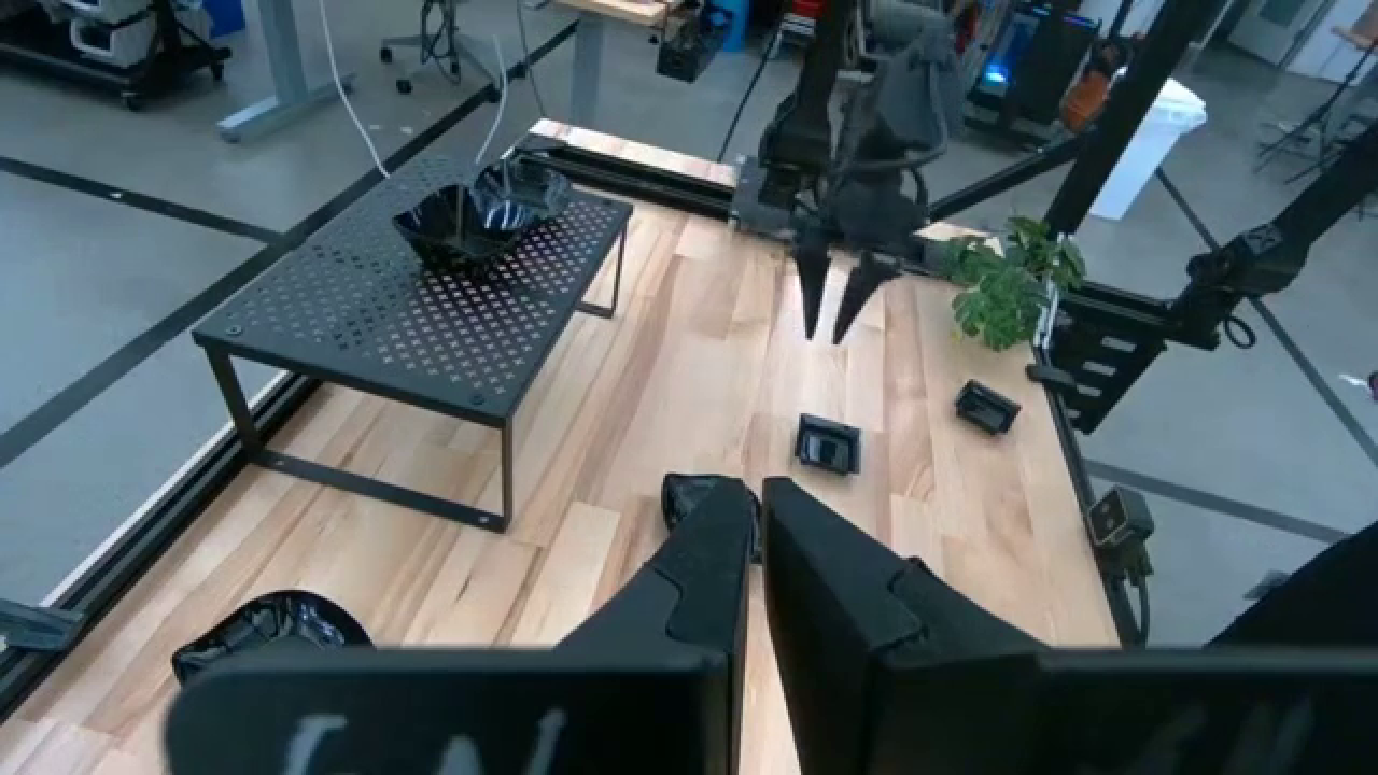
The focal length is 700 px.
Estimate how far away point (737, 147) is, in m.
3.173
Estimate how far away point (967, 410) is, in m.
0.747
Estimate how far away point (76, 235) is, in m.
1.951
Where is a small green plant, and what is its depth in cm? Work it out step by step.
Pixel: (1002, 302)
Endpoints: (953, 303), (1080, 256)
Apparent span = √((1080 − 953)² + (303 − 256)²) = 135 px
Actual span ≈ 16.3 cm
Distance = focal length × actual span / apparent span = 700 × 16.3 / 135 = 84.5 cm
